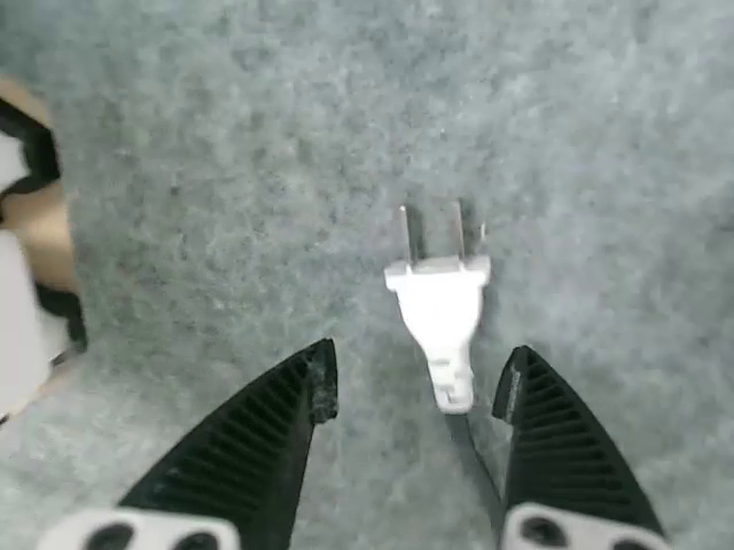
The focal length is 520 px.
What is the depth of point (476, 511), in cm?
16.2
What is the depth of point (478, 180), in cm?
12.0
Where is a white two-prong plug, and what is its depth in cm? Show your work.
Pixel: (439, 291)
Edge pixels: (398, 300), (481, 311)
Span in the image = √((481 − 398)² + (311 − 300)²) = 84 px
True span ≈ 2.1 cm
Depth = focal length × true span ÷ span in the image = 520 × 2.1 ÷ 84 = 13.0 cm
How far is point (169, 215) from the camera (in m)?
0.141
